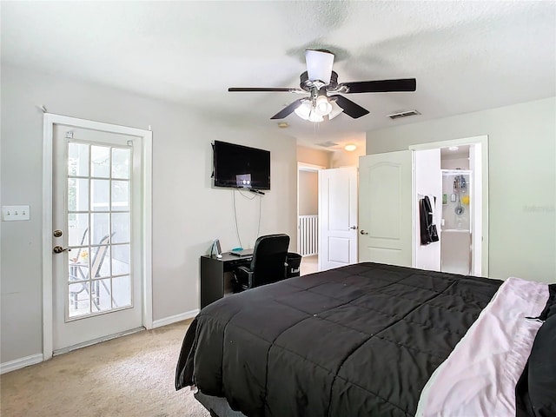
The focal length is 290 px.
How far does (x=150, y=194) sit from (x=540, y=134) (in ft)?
13.7

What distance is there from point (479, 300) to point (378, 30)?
1740 millimetres

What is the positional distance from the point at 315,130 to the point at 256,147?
93cm

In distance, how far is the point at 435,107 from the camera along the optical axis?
3350mm

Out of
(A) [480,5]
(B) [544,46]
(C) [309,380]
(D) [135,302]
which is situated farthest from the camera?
(D) [135,302]

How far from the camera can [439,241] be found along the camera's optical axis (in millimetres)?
4469

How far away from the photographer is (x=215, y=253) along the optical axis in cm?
351

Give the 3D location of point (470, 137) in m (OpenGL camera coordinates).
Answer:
(2.32, 0.85, -3.54)

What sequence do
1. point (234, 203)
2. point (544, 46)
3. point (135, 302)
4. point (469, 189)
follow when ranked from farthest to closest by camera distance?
point (469, 189)
point (234, 203)
point (135, 302)
point (544, 46)

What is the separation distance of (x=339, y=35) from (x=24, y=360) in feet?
11.2

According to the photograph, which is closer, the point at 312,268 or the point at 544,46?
the point at 544,46

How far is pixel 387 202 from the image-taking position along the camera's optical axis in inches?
157

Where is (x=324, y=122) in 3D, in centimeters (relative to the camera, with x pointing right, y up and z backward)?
(62, 115, -389)

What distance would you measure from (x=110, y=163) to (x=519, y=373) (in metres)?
3.27

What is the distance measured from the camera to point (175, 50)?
2.13 meters

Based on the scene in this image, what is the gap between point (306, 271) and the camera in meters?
5.62

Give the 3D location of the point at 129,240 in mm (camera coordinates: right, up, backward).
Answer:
(-1541, -330, -3055)

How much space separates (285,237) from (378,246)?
5.44 ft

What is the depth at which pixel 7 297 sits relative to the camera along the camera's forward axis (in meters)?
2.31

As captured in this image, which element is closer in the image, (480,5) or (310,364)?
(310,364)

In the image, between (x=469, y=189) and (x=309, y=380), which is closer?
(x=309, y=380)

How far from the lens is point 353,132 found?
446 cm

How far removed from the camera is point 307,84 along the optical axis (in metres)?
2.08
